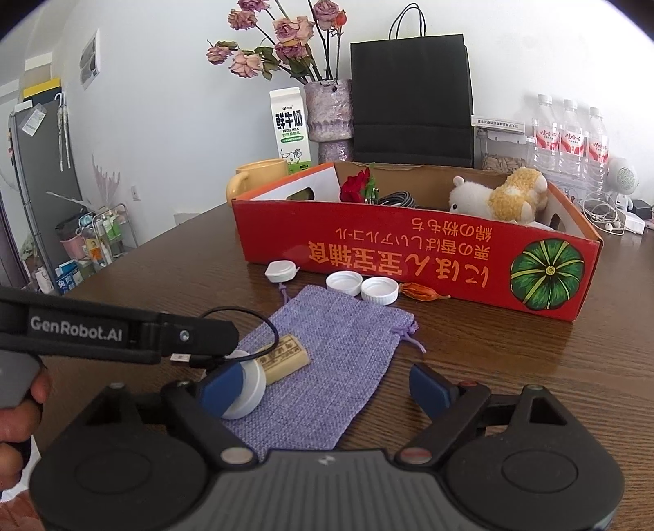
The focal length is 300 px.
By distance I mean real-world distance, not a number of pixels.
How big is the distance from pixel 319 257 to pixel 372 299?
69 mm

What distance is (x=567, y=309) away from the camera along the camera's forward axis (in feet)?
0.58

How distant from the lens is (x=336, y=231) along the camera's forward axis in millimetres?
243

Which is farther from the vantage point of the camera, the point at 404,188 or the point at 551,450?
the point at 404,188

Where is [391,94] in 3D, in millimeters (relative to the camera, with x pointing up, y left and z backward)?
(407, -130, -511)

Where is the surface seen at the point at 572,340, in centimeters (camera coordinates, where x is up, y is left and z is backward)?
(-3.3, -17.9, -16.8)

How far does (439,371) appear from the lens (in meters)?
0.17

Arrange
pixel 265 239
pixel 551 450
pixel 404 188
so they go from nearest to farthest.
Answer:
pixel 551 450
pixel 265 239
pixel 404 188

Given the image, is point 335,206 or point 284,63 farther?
point 284,63

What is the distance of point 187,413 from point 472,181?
0.41 meters

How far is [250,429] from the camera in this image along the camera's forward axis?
0.14m

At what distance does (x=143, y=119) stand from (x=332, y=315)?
145.3 cm

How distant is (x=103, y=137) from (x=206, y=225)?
1674 mm

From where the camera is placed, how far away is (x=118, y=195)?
1.48m

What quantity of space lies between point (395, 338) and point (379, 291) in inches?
2.29

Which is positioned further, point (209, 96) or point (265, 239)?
point (209, 96)

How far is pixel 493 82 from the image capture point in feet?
1.52

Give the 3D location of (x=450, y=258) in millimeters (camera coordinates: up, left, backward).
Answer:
(27, -90, -209)

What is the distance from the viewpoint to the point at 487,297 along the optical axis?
0.21 m

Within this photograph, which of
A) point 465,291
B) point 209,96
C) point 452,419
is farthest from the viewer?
point 209,96

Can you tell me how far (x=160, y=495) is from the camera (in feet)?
0.13

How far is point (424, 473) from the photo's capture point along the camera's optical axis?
50 millimetres

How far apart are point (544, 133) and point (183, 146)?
1200mm
